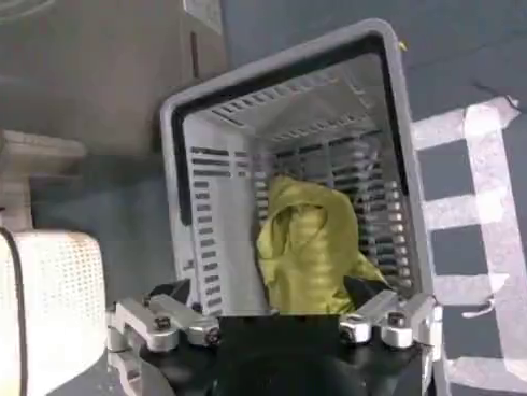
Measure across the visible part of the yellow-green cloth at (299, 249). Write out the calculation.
Real span ~ 15.3 cm
Opposite edges: (260, 267), (356, 225)
Span in pixels = sqrt((356 - 260)**2 + (267 - 225)**2) = 105 px
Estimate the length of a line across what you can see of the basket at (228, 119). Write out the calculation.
Real span ~ 28.6 cm
Opposite edges: (168, 187), (414, 154)
Span in pixels = sqrt((414 - 168)**2 + (187 - 154)**2) = 248 px
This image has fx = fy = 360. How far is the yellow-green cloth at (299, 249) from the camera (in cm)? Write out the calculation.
Distance = focal length * real span / span in pixels = 360 * 15.3 / 105 = 52.5 cm
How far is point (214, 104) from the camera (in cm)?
45.1
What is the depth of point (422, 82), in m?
0.519
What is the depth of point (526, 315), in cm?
45.8
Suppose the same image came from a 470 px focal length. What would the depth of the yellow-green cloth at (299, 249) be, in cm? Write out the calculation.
Distance = focal length * real span / span in pixels = 470 * 15.3 / 105 = 68.5 cm
